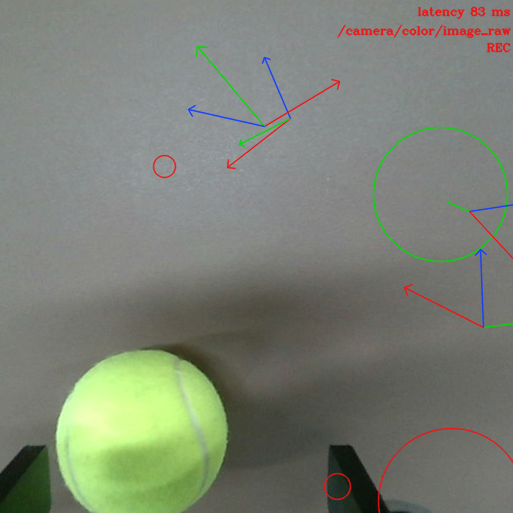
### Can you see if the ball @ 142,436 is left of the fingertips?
yes

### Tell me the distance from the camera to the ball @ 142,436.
163 mm

